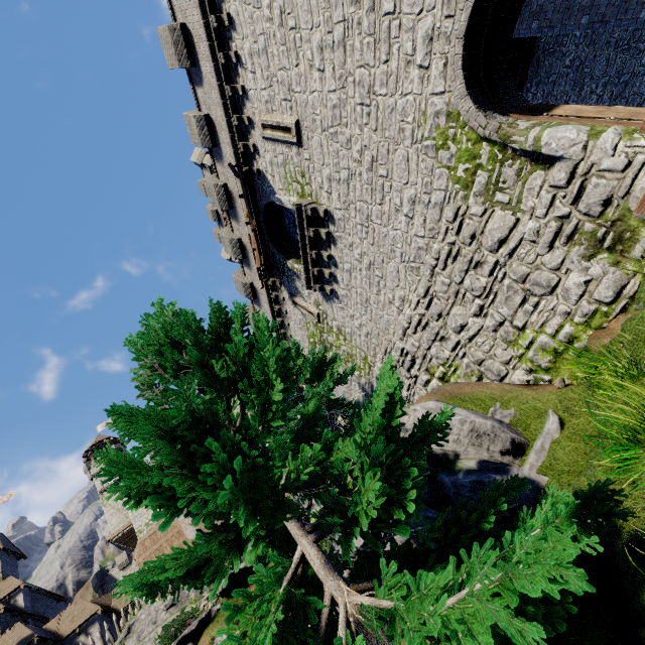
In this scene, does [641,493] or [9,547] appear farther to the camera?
[9,547]

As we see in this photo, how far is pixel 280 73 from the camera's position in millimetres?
10648

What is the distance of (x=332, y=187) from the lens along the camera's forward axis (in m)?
11.5

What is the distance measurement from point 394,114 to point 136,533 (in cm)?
6484

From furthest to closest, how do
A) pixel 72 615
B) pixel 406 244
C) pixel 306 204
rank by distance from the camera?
pixel 72 615
pixel 306 204
pixel 406 244

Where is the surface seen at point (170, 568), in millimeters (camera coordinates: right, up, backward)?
(-1463, -2377, -3111)

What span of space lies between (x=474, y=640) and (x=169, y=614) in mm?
28624

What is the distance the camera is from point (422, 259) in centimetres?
997

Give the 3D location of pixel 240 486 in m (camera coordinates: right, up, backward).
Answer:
(-0.64, -1.28, -2.52)

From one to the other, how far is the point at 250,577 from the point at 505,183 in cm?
837

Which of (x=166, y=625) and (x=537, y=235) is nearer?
(x=537, y=235)

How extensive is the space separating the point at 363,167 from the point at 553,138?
5.18 m

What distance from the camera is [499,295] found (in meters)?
8.05

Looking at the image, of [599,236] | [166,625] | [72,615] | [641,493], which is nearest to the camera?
[641,493]

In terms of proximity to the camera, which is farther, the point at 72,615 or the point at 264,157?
the point at 72,615

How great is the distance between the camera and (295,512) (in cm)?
286

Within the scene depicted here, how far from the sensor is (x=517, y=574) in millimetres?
1388

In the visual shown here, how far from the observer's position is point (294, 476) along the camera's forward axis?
11.7 ft

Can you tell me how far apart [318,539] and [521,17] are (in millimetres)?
16778

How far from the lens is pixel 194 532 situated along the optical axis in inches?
1251

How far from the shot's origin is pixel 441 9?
6.54 m

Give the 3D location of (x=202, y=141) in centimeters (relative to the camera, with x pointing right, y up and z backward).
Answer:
(-571, 858, -1529)

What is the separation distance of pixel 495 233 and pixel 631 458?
17.7ft
